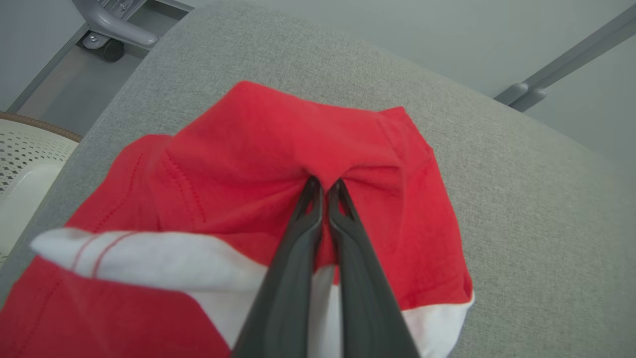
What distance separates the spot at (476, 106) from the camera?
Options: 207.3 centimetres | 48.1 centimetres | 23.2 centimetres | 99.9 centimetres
23.2 centimetres
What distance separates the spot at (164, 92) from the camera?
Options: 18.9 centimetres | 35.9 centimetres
18.9 centimetres
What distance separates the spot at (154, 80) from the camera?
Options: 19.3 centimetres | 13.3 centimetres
19.3 centimetres
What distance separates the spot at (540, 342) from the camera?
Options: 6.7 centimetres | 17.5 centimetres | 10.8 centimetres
17.5 centimetres
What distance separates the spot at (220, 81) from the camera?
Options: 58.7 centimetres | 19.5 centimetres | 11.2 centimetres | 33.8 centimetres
19.5 centimetres
